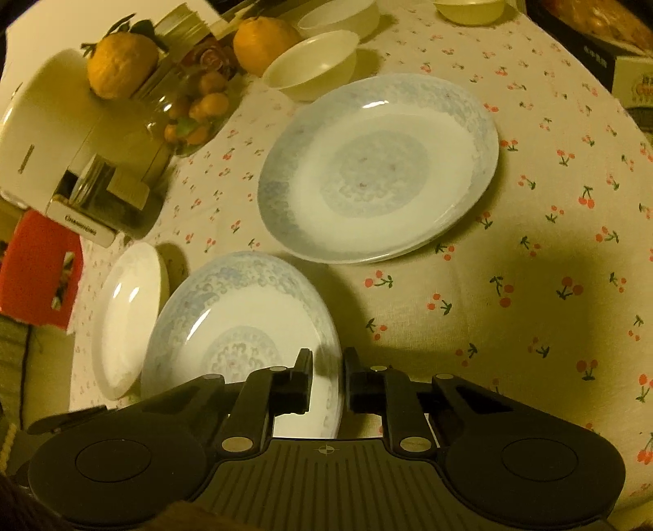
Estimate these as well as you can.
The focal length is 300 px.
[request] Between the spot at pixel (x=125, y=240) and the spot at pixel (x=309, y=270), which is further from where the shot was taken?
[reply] The spot at pixel (x=125, y=240)
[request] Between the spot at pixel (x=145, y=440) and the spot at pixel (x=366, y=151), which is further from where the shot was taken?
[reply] The spot at pixel (x=366, y=151)
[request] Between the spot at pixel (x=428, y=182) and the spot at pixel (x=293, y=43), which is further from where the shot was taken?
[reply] The spot at pixel (x=293, y=43)
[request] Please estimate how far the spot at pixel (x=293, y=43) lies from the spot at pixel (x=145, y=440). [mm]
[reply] 448 millimetres
